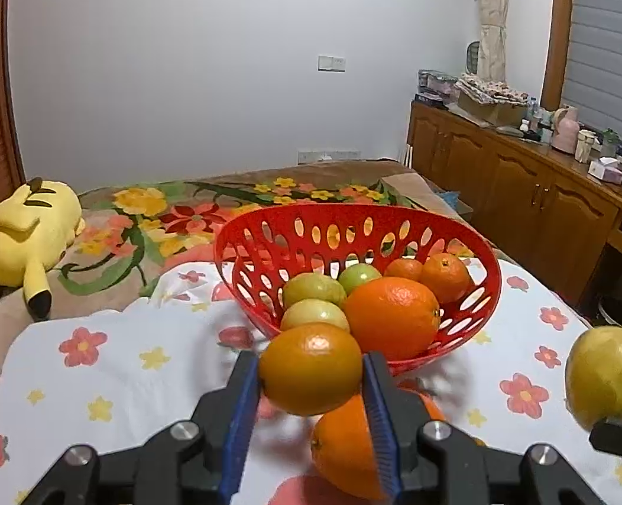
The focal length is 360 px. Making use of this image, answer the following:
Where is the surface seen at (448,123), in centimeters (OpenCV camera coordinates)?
(81.0, -76.8, 195.1)

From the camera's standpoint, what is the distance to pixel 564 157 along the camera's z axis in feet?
4.592

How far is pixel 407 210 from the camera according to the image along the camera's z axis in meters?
0.399

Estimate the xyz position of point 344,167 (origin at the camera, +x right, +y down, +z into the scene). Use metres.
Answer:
(0.147, -0.368, 1.543)

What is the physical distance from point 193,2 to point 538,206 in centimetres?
201.8

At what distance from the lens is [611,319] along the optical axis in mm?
1166

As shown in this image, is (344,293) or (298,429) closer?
(298,429)

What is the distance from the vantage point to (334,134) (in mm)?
2249

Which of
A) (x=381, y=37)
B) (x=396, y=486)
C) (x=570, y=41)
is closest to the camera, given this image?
(x=396, y=486)

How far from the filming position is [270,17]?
1.720 metres

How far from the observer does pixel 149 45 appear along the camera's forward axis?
1590mm

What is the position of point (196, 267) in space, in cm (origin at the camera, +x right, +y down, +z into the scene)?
(-23.9, 3.0, 73.3)

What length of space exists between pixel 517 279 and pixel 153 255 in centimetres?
89.4

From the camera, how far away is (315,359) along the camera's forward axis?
11.1 cm

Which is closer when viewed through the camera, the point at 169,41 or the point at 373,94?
the point at 169,41

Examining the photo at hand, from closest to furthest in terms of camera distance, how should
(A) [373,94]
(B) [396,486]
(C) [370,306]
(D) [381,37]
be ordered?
(B) [396,486]
(C) [370,306]
(D) [381,37]
(A) [373,94]

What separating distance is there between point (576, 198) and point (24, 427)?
5.666 feet

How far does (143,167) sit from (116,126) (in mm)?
306

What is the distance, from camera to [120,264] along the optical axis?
89.5 cm

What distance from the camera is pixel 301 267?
1.312 ft

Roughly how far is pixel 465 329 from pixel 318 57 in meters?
2.070

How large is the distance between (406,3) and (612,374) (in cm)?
243.8
